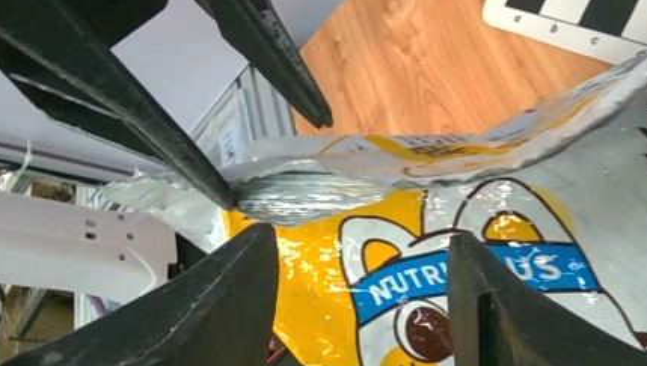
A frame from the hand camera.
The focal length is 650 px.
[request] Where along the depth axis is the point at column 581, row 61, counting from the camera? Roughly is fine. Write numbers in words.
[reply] Four hundred twenty-nine millimetres
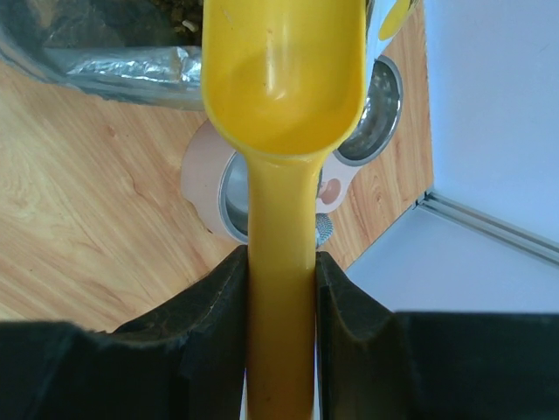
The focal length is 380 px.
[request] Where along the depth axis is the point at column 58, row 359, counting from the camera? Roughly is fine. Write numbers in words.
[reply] Thirty-five millimetres
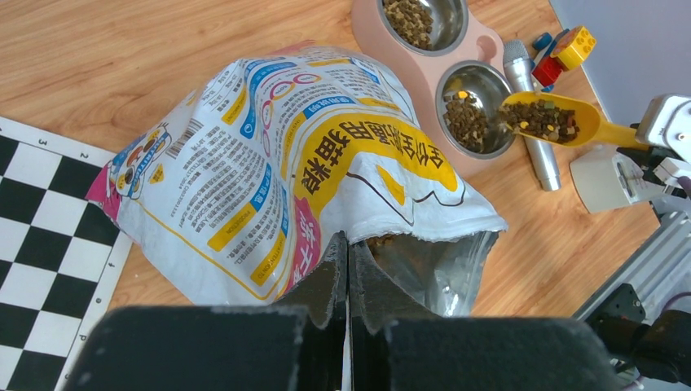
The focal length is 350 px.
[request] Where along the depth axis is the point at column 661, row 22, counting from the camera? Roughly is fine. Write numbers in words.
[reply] Five hundred fifty-four millimetres
